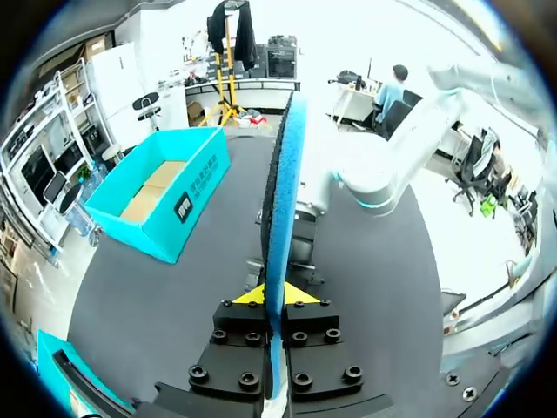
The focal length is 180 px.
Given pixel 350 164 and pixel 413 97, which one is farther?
pixel 413 97

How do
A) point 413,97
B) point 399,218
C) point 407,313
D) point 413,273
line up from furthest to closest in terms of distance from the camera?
point 413,97, point 399,218, point 413,273, point 407,313

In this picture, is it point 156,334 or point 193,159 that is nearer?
point 156,334

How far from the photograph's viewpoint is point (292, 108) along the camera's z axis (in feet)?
0.203

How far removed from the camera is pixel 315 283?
0.276m

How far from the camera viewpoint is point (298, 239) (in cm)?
26.0

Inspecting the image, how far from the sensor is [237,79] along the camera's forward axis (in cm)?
195.4

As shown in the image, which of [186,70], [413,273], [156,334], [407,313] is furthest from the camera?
[186,70]

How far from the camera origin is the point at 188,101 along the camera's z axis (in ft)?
8.679

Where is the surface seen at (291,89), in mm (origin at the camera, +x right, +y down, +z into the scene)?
(217, -1902, 2352)

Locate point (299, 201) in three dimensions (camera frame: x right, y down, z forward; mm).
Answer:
(34, -18, 275)

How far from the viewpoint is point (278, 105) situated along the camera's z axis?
103.01 inches

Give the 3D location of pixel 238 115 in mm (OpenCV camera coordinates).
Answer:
(-436, -1125, 1869)

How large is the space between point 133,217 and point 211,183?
0.892 feet

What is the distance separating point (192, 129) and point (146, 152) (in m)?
0.198

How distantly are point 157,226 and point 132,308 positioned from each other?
21.0 cm

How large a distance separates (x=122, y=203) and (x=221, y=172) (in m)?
0.352

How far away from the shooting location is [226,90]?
7.904 ft

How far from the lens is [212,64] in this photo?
5.865ft

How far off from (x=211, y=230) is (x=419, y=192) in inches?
88.04

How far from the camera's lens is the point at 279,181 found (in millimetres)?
65

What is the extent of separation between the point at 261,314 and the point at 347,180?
9.95 inches

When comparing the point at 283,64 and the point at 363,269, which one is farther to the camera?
the point at 283,64
